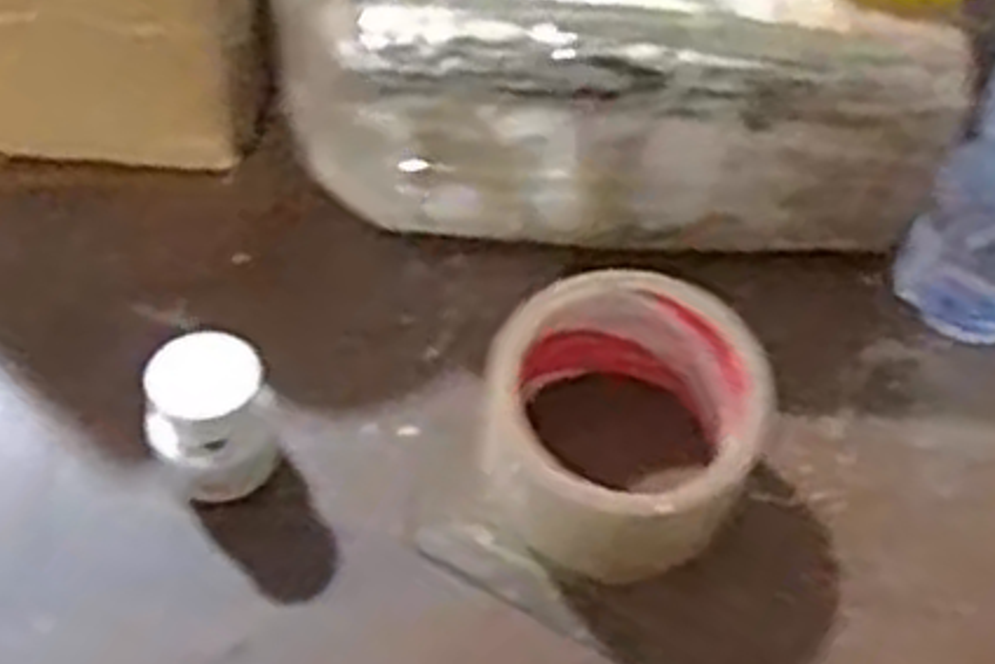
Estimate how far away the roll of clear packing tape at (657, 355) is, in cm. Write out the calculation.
Opposite edges: (625, 269), (625, 583)
Physical span ≈ 10.6 cm
Apparent span = 583 − 269 = 314 px
Focal length ≈ 1530 px
Distance from the camera = focal length × physical span / apparent span = 1530 × 10.6 / 314 = 51.6 cm
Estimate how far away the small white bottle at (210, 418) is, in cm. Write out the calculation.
Opposite edges: (210, 330), (210, 506)
Physical span ≈ 5.9 cm
Apparent span = 506 − 330 = 176 px
Distance from the camera = focal length × physical span / apparent span = 1530 × 5.9 / 176 = 51.3 cm
